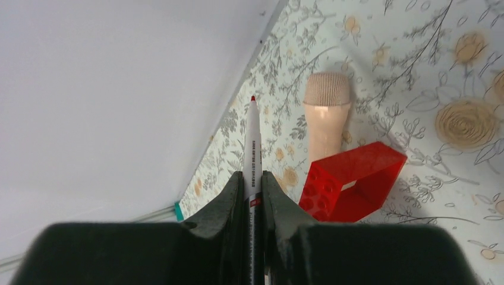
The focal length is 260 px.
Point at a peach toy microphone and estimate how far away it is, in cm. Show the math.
Pixel: (328, 104)
Endpoints: (305, 118), (347, 115)
Size in the image = √((347 − 305)² + (118 − 115)²) = 42 px
Actual size ≈ 4.1 cm
Distance = focal length × actual size / size in the image = 260 × 4.1 / 42 = 25.4 cm
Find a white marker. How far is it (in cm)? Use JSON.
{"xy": [252, 163], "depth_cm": 13.2}
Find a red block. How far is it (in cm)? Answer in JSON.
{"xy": [368, 165], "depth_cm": 21.2}
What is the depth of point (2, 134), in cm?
34.1
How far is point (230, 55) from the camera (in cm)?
40.2
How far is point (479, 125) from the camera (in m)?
0.188
